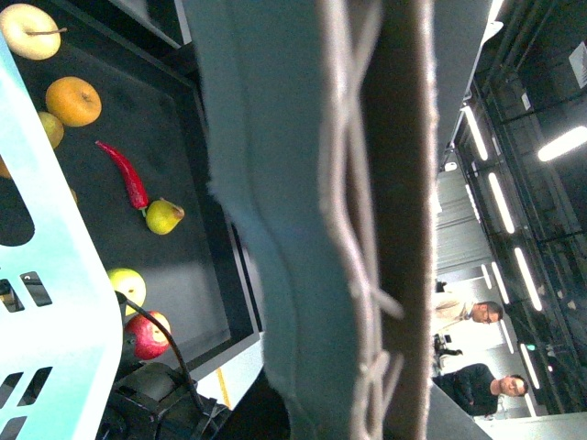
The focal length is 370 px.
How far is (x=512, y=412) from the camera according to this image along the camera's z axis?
2.40 inches

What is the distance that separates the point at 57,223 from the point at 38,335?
76mm

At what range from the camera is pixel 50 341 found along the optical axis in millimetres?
218

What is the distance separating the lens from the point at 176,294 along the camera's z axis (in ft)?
2.495

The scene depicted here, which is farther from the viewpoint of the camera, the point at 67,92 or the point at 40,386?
the point at 67,92

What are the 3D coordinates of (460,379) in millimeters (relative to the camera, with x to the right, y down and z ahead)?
(32, 29, 68)

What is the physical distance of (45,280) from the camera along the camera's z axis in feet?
0.693

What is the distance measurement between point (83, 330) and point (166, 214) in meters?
0.535

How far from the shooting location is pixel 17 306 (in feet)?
0.745

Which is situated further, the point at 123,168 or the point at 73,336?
the point at 123,168

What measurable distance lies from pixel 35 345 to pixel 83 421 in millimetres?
72

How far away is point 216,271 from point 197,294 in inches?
4.13

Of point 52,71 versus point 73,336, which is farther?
point 52,71

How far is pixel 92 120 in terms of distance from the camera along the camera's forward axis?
24.37 inches

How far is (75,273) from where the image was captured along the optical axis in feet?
0.686

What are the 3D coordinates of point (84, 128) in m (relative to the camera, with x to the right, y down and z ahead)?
(-0.377, -0.172, 0.658)

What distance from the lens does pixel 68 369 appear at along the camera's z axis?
203 millimetres
